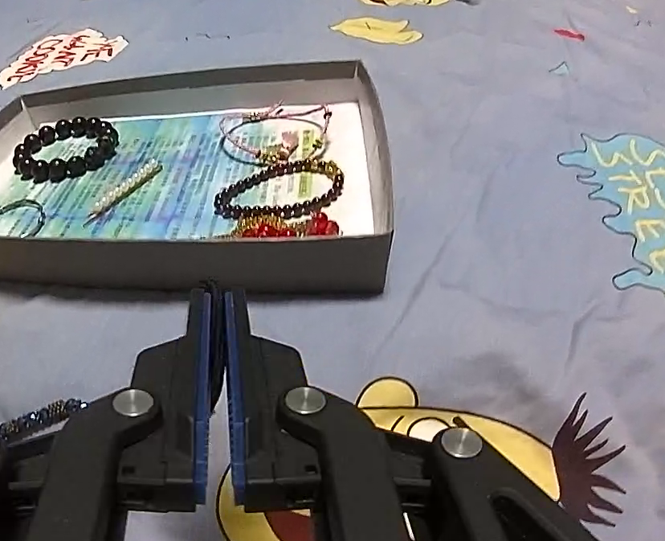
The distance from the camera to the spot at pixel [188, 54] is 0.45 m.
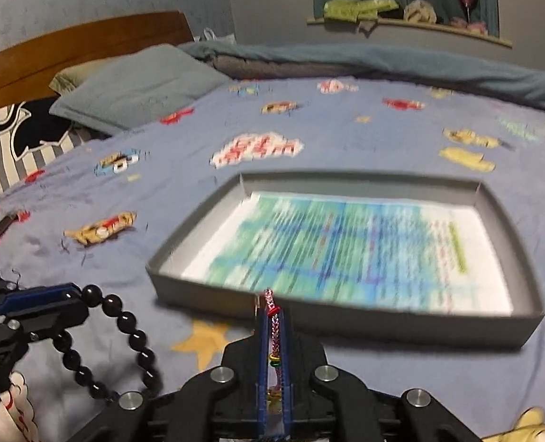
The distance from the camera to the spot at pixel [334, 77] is 1.07 m.
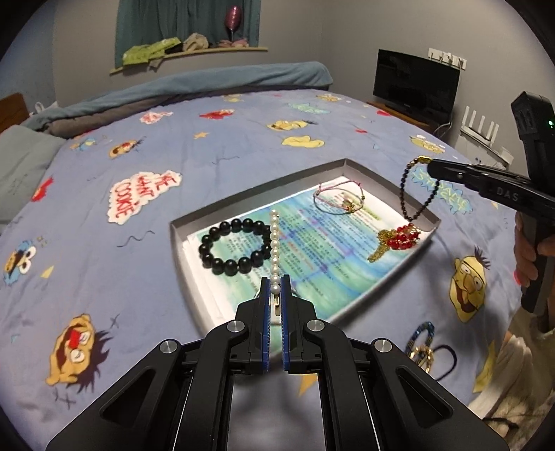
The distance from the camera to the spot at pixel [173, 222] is 0.24 m.
